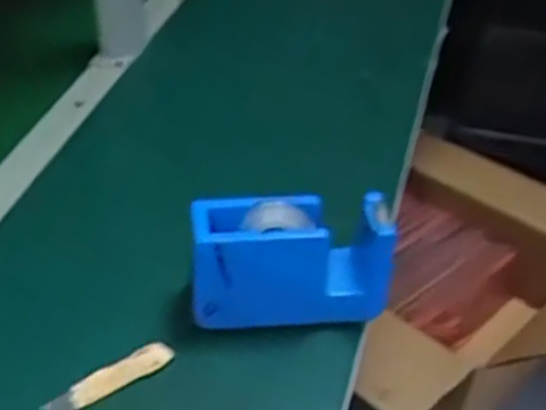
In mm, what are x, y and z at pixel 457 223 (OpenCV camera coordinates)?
(334, 36, 1507)

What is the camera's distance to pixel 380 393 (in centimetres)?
111.4

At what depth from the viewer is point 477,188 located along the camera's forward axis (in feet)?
5.103

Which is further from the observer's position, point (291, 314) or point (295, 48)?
point (295, 48)

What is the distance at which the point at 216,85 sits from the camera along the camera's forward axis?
151.6 cm

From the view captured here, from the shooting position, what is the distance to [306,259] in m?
0.511

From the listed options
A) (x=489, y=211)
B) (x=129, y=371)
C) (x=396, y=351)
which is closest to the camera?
(x=129, y=371)

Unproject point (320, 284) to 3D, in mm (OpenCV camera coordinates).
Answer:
(30, 52, 526)

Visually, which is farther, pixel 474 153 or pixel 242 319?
pixel 474 153

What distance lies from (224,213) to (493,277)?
3.273ft

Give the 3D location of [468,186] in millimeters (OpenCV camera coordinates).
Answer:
(362, -34, 1555)

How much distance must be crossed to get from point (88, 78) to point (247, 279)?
376 mm

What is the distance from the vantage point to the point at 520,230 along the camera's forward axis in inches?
58.28

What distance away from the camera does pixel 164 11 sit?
97.8cm

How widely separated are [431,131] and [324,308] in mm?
1202

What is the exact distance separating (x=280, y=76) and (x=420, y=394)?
2.068 ft

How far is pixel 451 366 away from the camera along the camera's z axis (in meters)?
1.209

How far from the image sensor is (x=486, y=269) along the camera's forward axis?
1.430 metres

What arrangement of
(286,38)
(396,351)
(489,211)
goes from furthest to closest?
(489,211) → (286,38) → (396,351)

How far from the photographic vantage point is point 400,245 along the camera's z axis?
1.466 m

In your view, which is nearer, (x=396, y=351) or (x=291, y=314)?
(x=291, y=314)

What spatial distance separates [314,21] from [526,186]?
1.807ft

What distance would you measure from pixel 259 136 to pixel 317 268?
1.144 m
